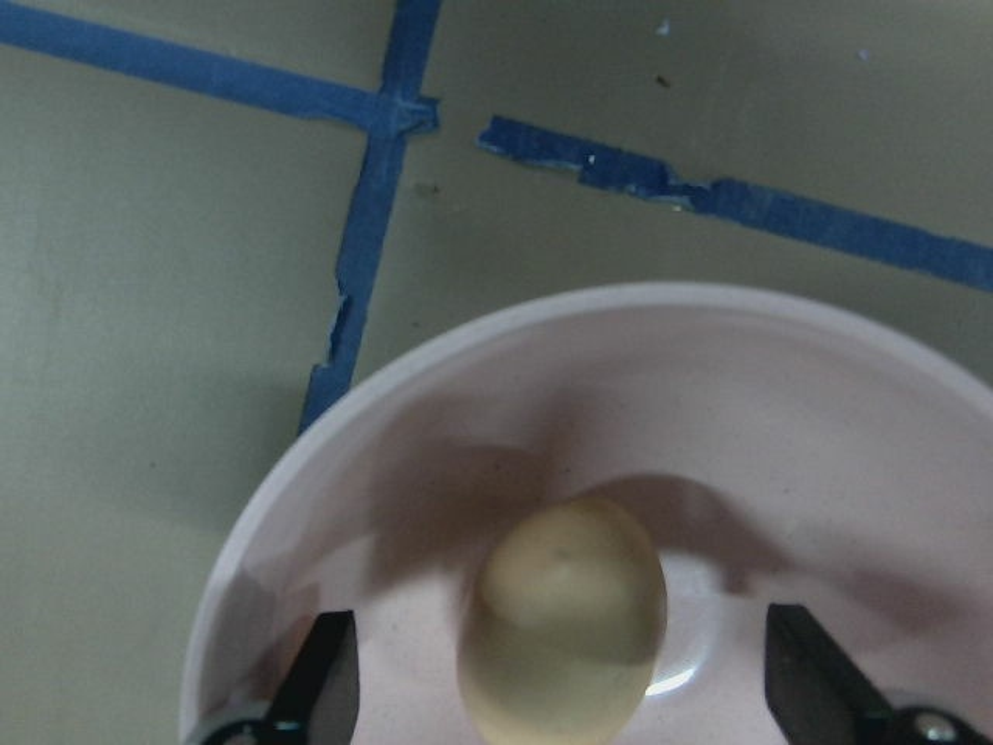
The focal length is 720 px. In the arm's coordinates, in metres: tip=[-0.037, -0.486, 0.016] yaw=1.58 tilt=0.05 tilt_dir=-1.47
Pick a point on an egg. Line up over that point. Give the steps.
Egg: at (563, 627)
Where the gripper would land: (556, 632)
Gap right in the picture ≈ 0.001 m
Gap up in the picture ≈ 0.010 m
Picture right, in the arm's axes = (cos(yaw), sin(yaw)) = (cos(1.58), sin(1.58)) = (-0.009, 1.000)
Picture up, in the arm's axes = (-sin(yaw), cos(yaw)) = (-1.000, -0.009)
Move = gap right * picture right + gap up * picture up = 0.001 * (-0.009, 1.000) + 0.010 * (-1.000, -0.009) = (-0.010, 0.001) m
Target = tip + move = (-0.037, -0.486) + (-0.010, 0.001) = (-0.047, -0.485) m
Length of the move = sqrt((-0.010)^2 + 0.001^2) = 0.010 m
Lined up to begin with (within 0.02 m)? 0.010 < 0.02, so yes
